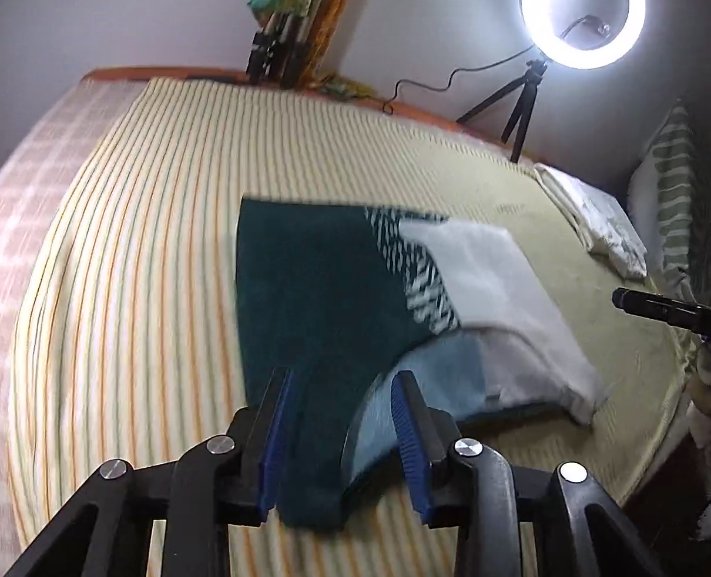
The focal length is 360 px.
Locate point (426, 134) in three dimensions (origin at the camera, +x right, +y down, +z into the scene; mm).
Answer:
(105, -224, 488)

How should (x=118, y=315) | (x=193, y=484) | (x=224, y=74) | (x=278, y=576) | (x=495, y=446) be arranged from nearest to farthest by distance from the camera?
(x=193, y=484) → (x=278, y=576) → (x=118, y=315) → (x=495, y=446) → (x=224, y=74)

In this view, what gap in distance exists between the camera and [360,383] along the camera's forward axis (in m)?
0.207

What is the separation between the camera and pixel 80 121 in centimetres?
27.2

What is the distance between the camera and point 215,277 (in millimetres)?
223

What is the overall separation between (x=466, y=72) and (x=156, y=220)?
550mm

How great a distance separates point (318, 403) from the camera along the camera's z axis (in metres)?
0.191

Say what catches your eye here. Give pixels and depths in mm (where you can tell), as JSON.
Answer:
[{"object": "garment", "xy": [328, 299], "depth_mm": 233}, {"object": "ring light", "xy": [584, 3]}]

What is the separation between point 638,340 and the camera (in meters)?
0.391

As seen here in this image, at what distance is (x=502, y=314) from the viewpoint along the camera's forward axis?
27.8 cm

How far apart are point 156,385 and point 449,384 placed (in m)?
0.174

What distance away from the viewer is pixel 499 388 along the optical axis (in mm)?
234

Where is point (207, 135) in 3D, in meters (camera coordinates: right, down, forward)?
(-0.146, -0.152, 0.314)

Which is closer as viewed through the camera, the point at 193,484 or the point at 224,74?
the point at 193,484

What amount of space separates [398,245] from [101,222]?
22.4 cm

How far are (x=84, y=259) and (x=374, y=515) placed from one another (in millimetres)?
240

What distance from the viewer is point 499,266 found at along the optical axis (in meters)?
0.325

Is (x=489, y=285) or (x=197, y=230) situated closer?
(x=197, y=230)
